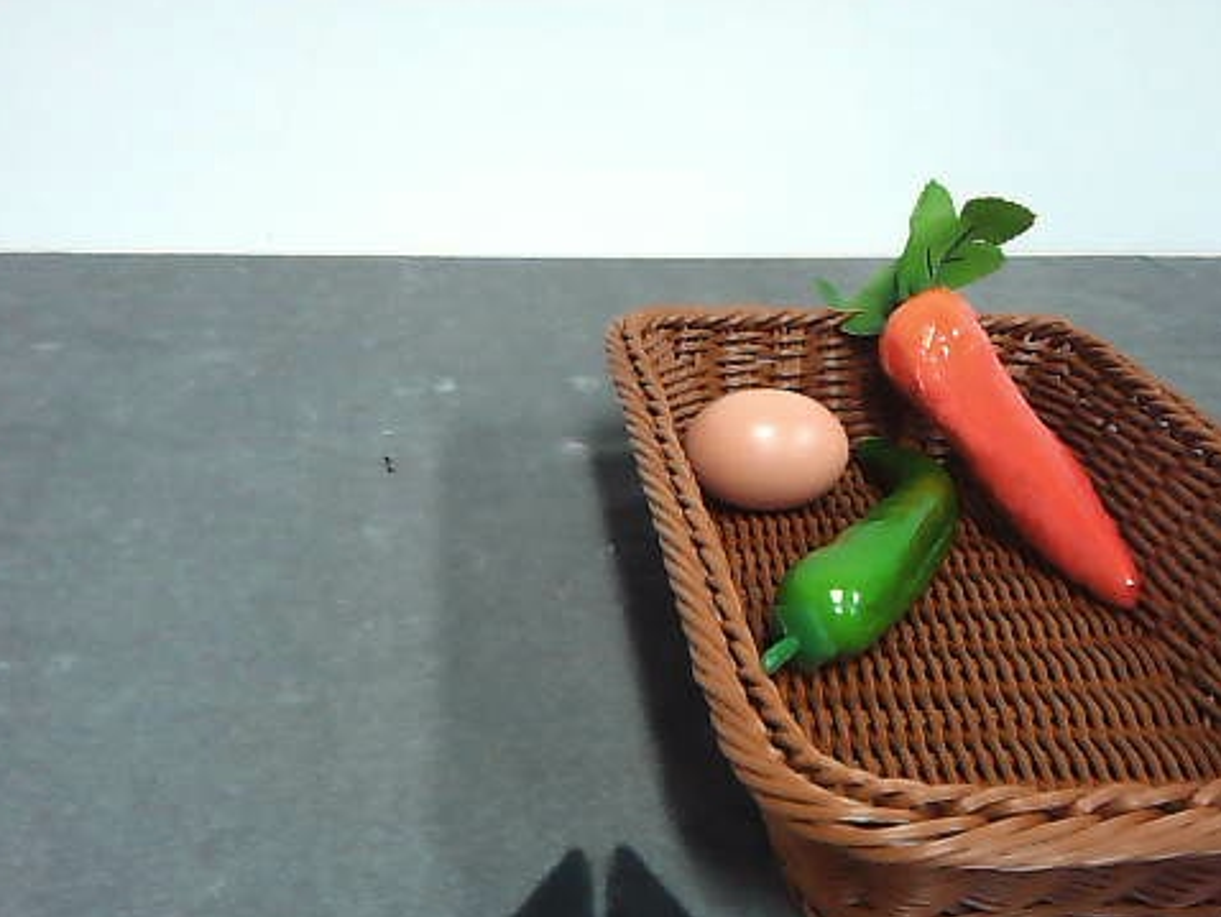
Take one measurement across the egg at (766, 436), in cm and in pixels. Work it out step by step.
True span ≈ 4.4 cm
Opposite edges: (766, 389), (766, 512)
Span in pixels = 512 − 389 = 123 px
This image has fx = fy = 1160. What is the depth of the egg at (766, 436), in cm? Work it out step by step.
Distance from the camera = focal length × true span ÷ span in pixels = 1160 × 4.4 ÷ 123 = 41.5 cm
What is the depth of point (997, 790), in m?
0.218
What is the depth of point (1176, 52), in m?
0.715
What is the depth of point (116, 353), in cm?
54.5
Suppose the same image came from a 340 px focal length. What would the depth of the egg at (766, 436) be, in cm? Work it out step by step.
Distance from the camera = focal length × true span ÷ span in pixels = 340 × 4.4 ÷ 123 = 12.2 cm
